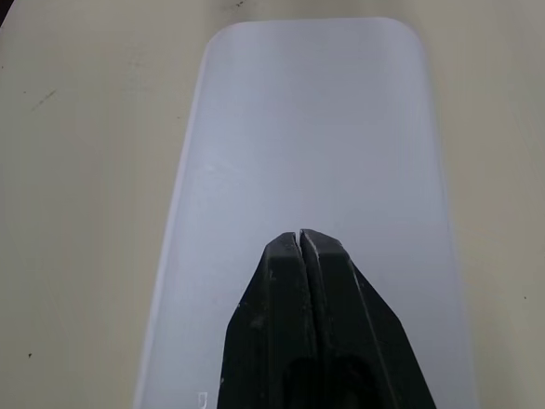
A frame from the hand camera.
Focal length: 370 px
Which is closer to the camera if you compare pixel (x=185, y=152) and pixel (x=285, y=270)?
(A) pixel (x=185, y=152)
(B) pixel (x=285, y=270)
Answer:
(B) pixel (x=285, y=270)
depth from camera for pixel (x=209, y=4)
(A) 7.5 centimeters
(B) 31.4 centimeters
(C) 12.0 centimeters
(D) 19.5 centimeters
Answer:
(D) 19.5 centimeters
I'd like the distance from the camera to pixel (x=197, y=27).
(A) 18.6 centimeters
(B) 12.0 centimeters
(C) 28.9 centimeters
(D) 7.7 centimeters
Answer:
(A) 18.6 centimeters
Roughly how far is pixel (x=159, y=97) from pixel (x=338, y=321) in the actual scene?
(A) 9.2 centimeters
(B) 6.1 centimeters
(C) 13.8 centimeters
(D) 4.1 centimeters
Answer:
(C) 13.8 centimeters
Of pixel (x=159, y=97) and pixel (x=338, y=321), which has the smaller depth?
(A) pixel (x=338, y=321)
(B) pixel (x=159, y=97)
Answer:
(A) pixel (x=338, y=321)
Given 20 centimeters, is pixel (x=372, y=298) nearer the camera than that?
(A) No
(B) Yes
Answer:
(B) Yes
